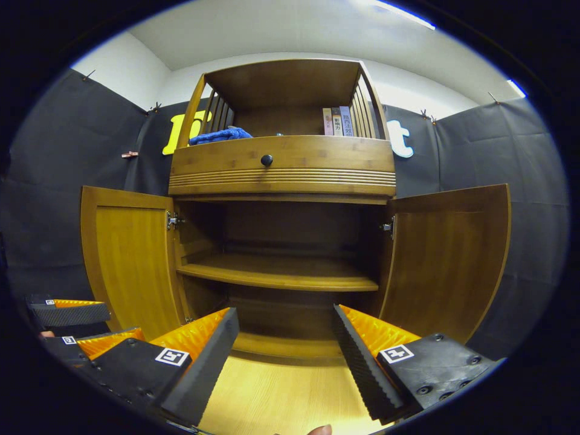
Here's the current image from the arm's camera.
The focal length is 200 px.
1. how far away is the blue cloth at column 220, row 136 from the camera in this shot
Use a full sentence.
The camera is separated from the blue cloth at column 220, row 136 by 473 mm.
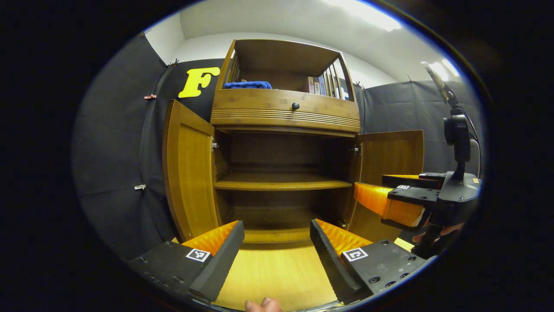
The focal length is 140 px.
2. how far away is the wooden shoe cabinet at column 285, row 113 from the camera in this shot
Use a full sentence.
The camera is separated from the wooden shoe cabinet at column 285, row 113 by 441 mm.
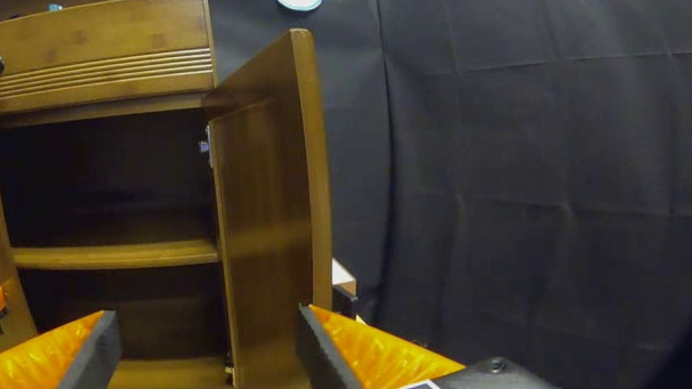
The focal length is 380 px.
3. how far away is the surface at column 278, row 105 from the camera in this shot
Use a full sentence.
The camera is separated from the surface at column 278, row 105 by 179 mm.
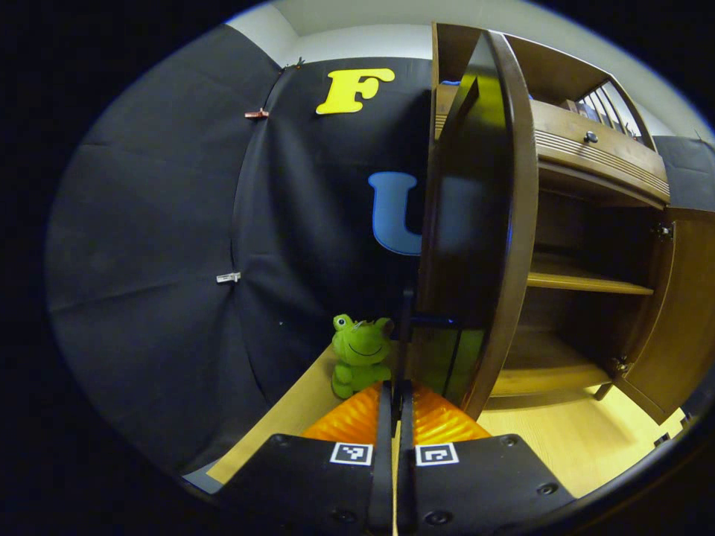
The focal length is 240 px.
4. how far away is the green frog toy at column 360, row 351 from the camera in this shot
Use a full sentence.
The camera is separated from the green frog toy at column 360, row 351 by 492 mm.
